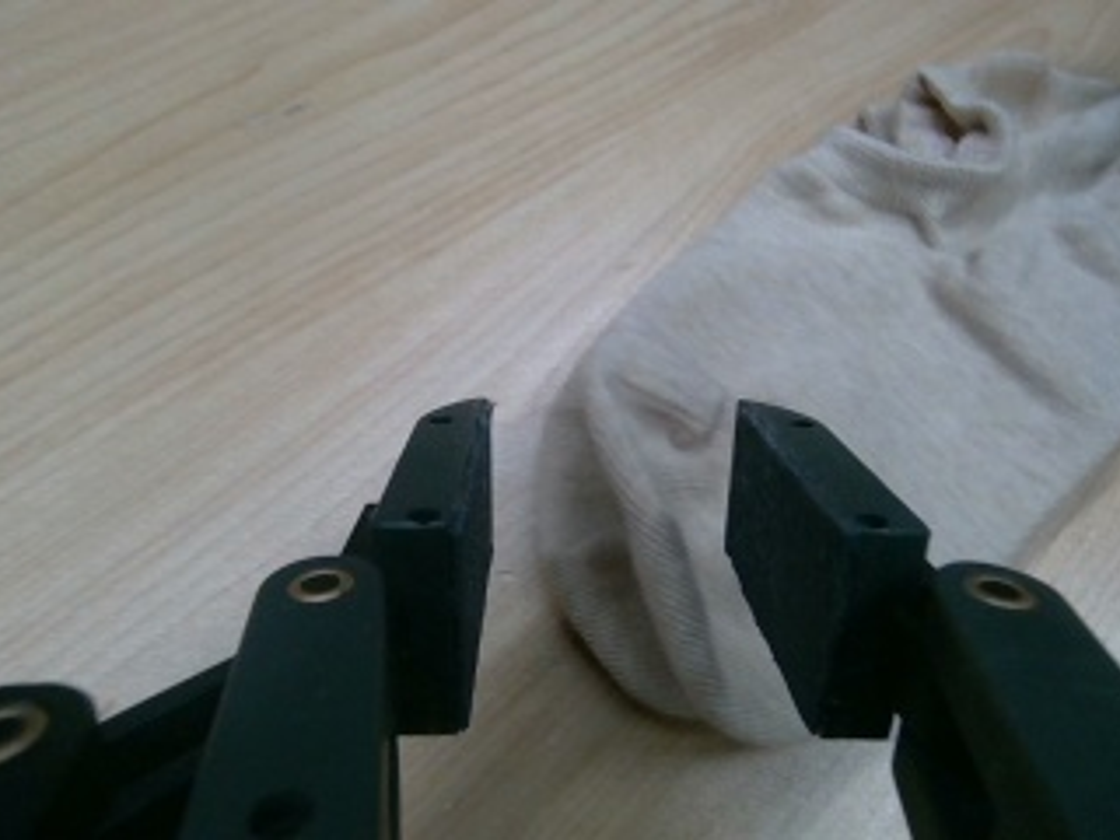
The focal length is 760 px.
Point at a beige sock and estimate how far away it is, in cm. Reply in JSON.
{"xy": [932, 295], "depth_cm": 16.3}
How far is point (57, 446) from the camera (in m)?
0.144
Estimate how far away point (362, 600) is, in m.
0.066
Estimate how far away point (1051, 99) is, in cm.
18.9
